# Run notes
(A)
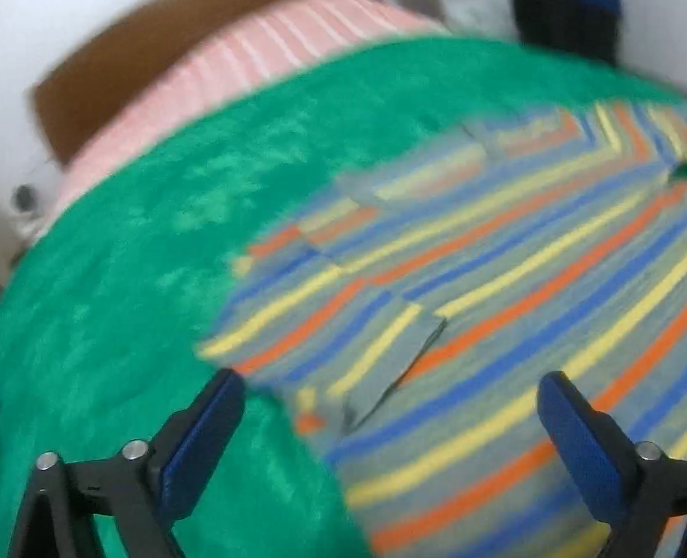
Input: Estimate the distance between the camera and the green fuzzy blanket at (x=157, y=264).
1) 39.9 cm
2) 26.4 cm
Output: 1
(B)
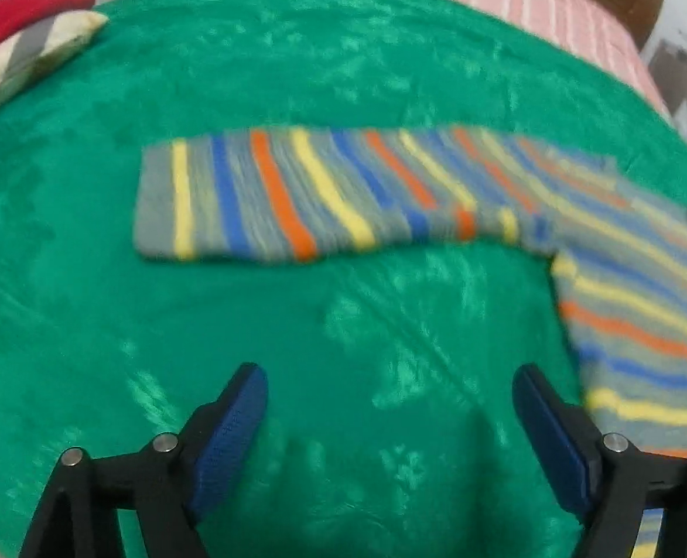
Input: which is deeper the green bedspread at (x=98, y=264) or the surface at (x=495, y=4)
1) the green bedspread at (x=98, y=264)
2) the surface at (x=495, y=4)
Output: 2
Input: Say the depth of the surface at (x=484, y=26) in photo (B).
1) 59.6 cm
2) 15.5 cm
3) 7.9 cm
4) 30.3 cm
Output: 1
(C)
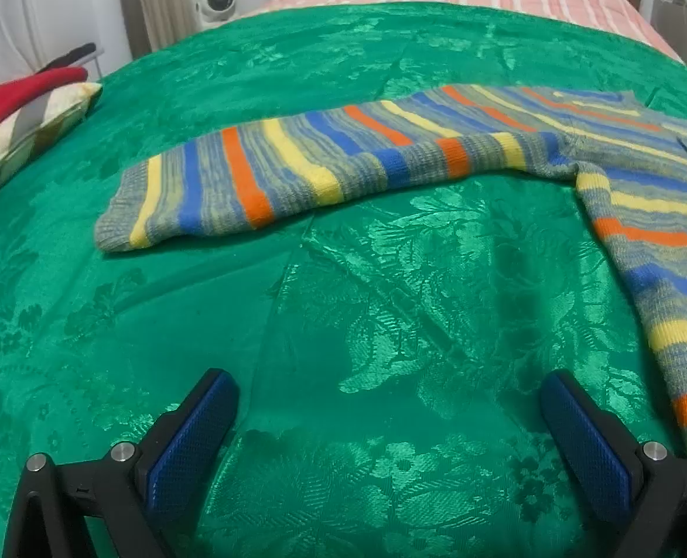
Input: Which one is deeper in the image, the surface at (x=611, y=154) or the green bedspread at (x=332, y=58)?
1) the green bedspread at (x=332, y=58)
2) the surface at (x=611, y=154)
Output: 1
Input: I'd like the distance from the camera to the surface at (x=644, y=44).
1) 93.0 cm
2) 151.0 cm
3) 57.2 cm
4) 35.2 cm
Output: 3
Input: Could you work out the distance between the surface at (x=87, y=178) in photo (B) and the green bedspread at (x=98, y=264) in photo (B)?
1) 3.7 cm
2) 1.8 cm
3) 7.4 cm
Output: 3
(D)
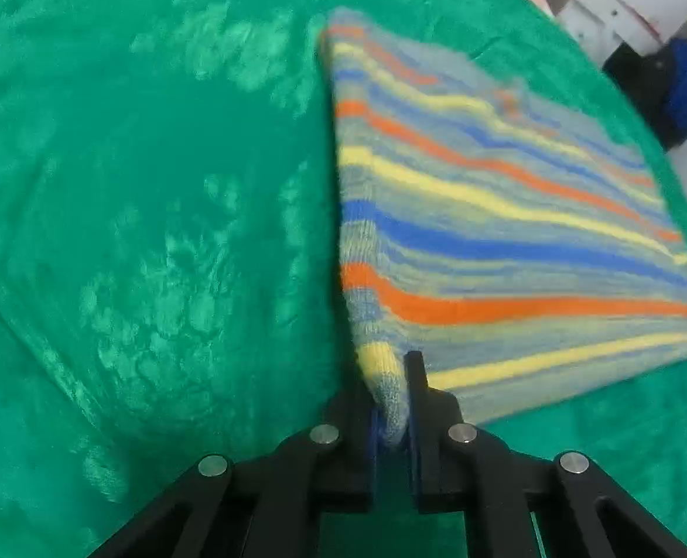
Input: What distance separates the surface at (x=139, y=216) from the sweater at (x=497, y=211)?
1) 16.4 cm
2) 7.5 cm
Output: 1
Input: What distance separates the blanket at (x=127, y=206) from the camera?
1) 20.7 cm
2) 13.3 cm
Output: 2
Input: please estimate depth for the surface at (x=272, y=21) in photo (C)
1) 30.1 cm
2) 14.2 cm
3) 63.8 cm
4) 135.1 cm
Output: 3
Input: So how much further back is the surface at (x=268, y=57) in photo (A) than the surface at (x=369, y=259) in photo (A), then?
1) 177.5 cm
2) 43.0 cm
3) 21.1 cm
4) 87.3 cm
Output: 4
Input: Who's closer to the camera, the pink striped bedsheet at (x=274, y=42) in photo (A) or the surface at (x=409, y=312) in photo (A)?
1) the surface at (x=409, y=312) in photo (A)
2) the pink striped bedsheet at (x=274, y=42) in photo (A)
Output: 1
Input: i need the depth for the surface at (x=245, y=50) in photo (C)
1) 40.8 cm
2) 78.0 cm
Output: 1
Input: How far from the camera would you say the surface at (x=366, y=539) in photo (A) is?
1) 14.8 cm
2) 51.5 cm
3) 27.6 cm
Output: 1
